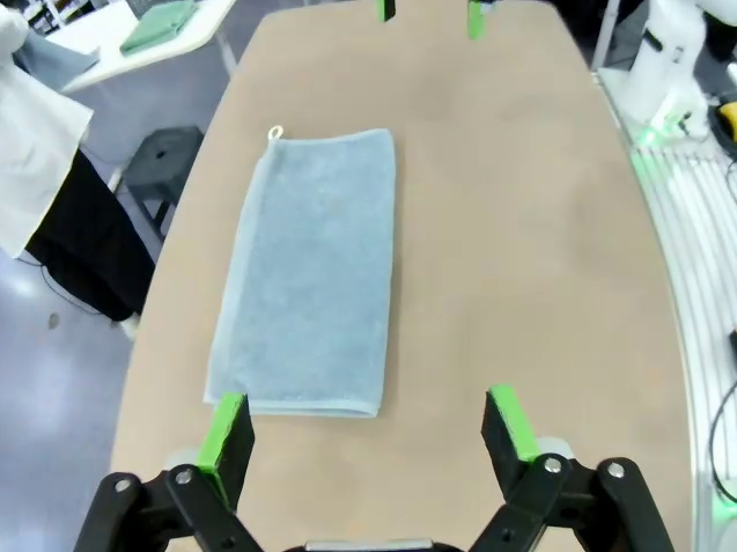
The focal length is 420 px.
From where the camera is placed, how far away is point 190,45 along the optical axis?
766mm

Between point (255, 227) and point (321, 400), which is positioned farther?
point (255, 227)

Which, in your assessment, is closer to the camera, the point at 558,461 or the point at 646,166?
the point at 558,461

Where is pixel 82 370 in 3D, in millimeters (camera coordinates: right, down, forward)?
(-1165, 381, 1404)

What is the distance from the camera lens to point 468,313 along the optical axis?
15.73 inches

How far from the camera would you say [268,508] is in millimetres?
331

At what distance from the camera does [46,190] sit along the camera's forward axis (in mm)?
671

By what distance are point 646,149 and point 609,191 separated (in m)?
0.332

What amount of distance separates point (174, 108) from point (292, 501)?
2.373m

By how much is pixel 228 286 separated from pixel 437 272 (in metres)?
0.227

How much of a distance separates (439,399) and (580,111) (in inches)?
17.54

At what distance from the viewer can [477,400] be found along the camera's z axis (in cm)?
35.8

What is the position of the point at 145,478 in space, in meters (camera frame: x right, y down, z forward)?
(-0.228, 0.205, 0.351)

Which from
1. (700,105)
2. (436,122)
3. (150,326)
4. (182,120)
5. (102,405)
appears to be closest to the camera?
(150,326)

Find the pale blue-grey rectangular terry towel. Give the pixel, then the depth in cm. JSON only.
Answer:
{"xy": [312, 271], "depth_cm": 44.1}

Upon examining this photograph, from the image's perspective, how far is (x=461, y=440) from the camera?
343mm

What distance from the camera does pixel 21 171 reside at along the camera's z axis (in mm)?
599

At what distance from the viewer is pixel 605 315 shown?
0.378m
